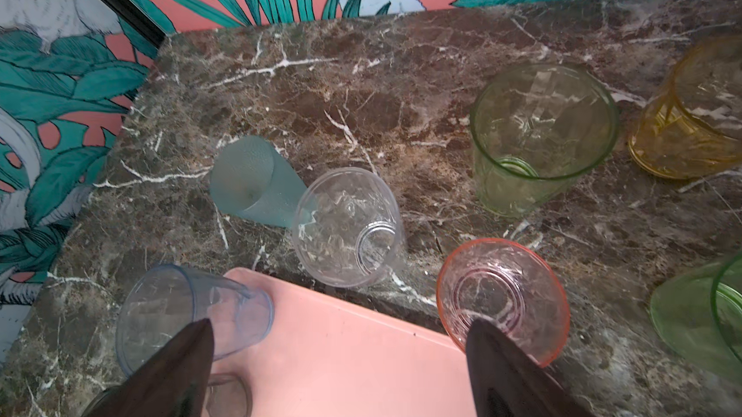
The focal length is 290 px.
Quick question: the tall bluish translucent tumbler at pixel (208, 298) or the salmon-pink tray at pixel (345, 363), which is farther from the gripper's fingertips?
the salmon-pink tray
Judging by the picture, is the gripper right of the dimpled teal-grey tumbler at pixel (258, 187) or left of it?
right
quick one: in the image, would the dimpled teal-grey tumbler at pixel (258, 187) go down or up to get to the salmon-pink tray at pixel (345, 363)?
down
